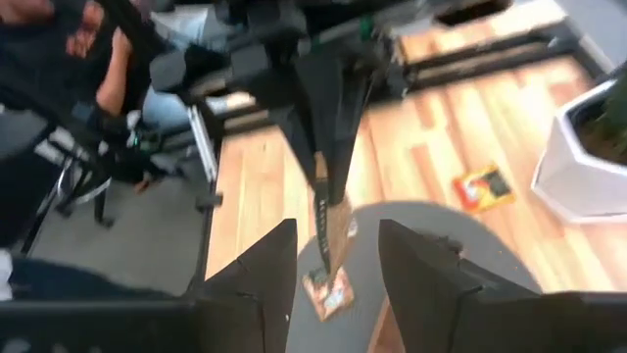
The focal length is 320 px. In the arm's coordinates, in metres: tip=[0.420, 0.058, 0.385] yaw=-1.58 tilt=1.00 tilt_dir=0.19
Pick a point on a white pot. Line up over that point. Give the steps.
White pot: at (580, 181)
Spot straight below the gripper: below the picture
Error right in the picture ≈ 0.237 m
Error up in the picture ≈ 0.166 m
Picture right, in the arm's axes = (cos(yaw), sin(yaw)) = (cos(-1.58), sin(-1.58)) = (-0.009, -1.000)
Picture up, in the arm's axes = (-sin(yaw), cos(yaw)) = (1.000, -0.009)
Move = error right · picture right + error up · picture up = 0.237 · (-0.009, -1.000) + 0.166 · (1.000, -0.009) = (0.164, -0.238) m
New position = tip + move = (0.420, 0.058) + (0.164, -0.238) = (0.584, -0.180) m
Distance to move = √(0.164² + (-0.238)²) = 0.289 m
Lined up before the move (within 0.02 m)? 0.289 ≥ 0.02, so no
